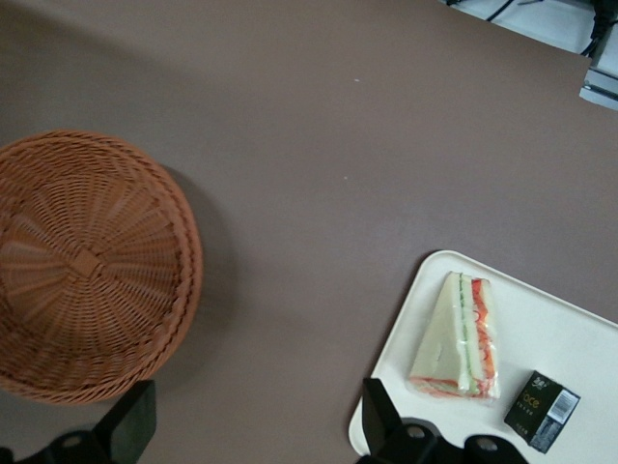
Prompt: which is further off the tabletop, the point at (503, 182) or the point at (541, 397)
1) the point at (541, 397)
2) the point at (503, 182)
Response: 1) the point at (541, 397)

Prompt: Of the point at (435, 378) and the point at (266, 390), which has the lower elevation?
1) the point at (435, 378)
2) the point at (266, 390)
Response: 2) the point at (266, 390)

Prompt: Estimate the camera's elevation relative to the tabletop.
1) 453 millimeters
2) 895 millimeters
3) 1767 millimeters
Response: 1) 453 millimeters

